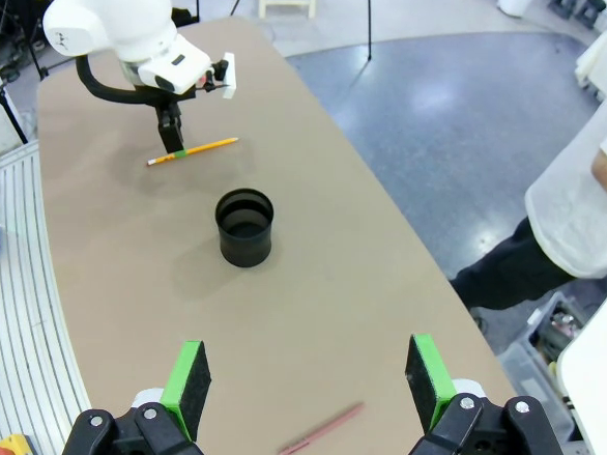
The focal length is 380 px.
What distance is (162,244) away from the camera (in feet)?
1.924

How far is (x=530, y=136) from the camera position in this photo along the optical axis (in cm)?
231.7

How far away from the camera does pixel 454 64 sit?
2602 millimetres

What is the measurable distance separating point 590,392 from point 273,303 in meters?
0.635

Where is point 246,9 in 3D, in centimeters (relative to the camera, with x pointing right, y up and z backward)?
(-45.8, 175.6, -266.2)

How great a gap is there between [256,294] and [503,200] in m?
1.888

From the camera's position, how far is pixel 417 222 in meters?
1.813

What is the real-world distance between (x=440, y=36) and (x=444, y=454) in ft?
11.201

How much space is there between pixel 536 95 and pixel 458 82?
820 mm

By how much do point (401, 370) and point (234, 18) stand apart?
3.185 ft

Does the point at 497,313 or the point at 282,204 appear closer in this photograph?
the point at 282,204

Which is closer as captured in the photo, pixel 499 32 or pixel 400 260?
pixel 400 260

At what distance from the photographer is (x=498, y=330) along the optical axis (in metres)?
1.568

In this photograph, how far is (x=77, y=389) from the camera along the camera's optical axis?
22.14 inches

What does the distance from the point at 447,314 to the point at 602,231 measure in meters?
0.474

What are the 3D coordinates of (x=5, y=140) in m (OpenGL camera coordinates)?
(-1.587, 0.481, -1.519)

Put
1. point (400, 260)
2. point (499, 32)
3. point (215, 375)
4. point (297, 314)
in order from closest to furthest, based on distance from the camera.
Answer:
point (215, 375) → point (297, 314) → point (400, 260) → point (499, 32)

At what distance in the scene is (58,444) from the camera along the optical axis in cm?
50.4

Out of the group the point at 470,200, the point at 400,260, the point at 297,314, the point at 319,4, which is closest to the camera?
the point at 297,314

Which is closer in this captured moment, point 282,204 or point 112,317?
point 112,317

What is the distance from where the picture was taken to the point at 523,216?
193.6 centimetres

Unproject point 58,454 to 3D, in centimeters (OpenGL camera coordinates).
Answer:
(-45.4, -41.4, -49.4)

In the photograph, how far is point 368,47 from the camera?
98.18 inches
